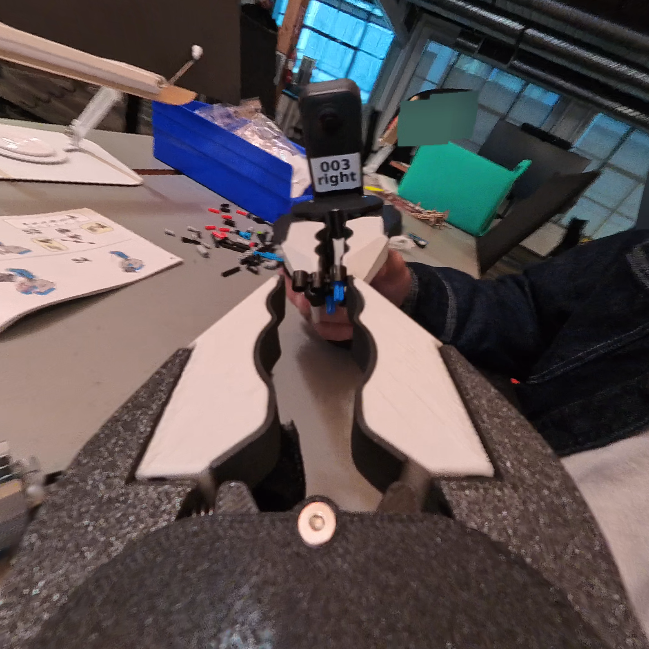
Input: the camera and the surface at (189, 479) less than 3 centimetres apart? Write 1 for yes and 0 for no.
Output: 0
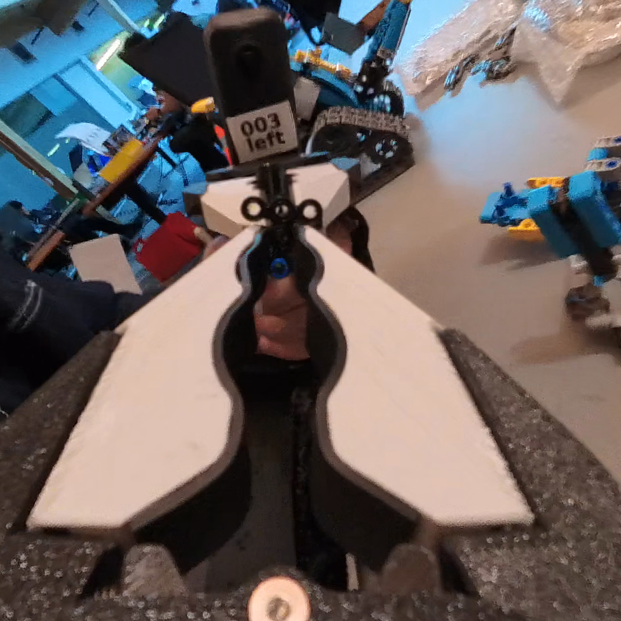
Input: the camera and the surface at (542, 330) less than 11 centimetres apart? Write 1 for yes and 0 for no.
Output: 0
